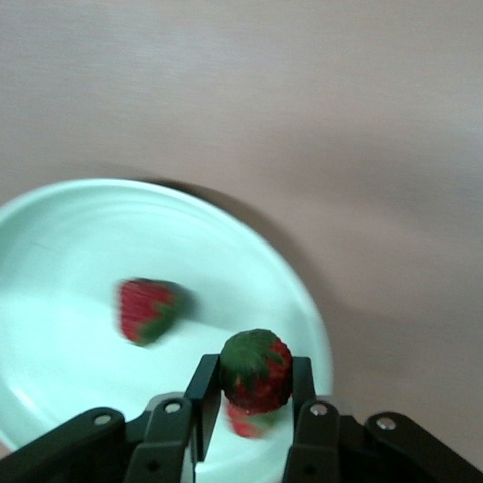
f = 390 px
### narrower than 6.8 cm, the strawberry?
Yes

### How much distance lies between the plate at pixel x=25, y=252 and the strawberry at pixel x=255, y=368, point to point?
14.5 cm

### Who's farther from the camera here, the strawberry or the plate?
The plate

